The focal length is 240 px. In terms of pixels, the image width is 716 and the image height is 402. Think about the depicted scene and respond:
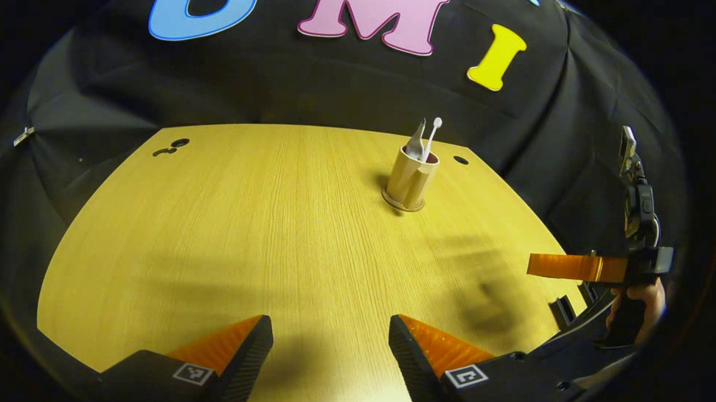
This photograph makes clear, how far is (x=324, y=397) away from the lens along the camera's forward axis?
0.163 meters

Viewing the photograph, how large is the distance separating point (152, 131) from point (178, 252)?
1.920 ft

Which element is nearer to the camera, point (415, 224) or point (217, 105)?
point (415, 224)

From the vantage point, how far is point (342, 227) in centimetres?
37.9

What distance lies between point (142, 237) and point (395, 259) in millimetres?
413

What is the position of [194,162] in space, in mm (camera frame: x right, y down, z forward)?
(-367, -109, 438)

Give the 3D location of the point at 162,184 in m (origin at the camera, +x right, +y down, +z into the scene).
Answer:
(-0.395, -0.049, 0.361)

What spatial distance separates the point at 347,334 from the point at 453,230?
0.305 meters

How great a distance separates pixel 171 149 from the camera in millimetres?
465

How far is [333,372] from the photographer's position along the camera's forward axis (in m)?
0.191

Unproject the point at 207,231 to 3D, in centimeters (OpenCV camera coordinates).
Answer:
(-22.8, 5.0, 30.5)

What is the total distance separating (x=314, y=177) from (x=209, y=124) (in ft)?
1.430

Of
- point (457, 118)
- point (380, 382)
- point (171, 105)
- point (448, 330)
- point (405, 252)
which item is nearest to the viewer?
point (380, 382)

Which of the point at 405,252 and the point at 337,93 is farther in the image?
the point at 337,93

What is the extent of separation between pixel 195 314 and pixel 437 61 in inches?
31.38

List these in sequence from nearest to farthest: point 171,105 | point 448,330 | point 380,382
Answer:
point 380,382
point 448,330
point 171,105

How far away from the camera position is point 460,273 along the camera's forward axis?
352mm

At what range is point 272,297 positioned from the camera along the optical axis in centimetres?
25.2

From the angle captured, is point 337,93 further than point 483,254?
Yes

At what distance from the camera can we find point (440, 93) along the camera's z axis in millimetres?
620

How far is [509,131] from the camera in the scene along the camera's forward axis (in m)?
0.750

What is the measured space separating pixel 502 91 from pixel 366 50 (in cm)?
47.8

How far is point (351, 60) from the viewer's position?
50.8 centimetres
